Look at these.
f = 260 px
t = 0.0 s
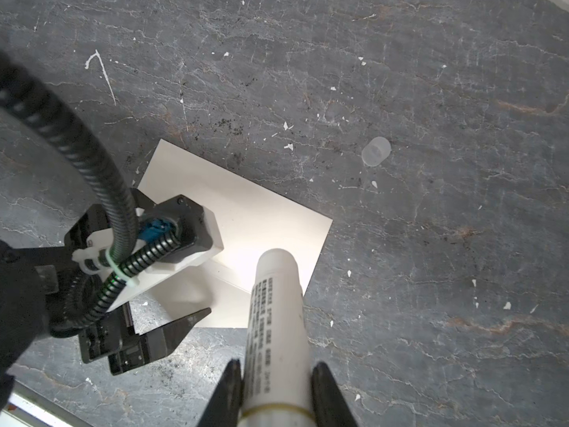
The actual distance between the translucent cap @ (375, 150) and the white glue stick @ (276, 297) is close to 248 millimeters.
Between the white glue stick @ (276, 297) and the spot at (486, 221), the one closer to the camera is the white glue stick @ (276, 297).
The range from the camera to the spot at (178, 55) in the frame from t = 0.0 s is 326 millimeters.
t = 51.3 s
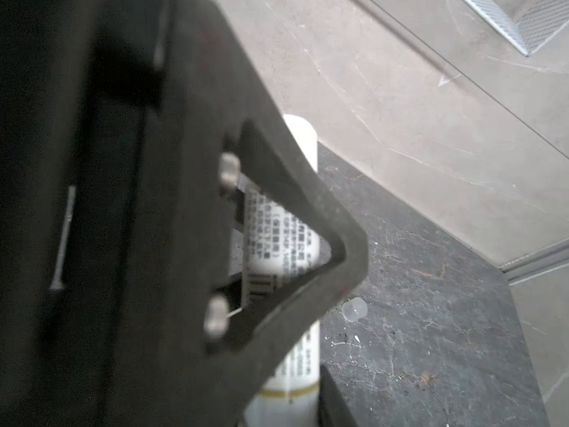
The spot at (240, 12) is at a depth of 490 millimeters.
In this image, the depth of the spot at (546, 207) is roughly 554 millimeters.
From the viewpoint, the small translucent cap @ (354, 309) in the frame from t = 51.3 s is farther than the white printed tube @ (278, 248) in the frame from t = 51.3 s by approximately 277 millimeters.
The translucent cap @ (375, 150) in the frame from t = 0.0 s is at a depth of 307 millimeters.
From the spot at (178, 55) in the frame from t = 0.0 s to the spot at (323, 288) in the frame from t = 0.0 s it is 314 millimeters.
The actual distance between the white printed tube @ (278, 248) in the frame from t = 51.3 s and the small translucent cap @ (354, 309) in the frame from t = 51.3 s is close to 313 millimeters.
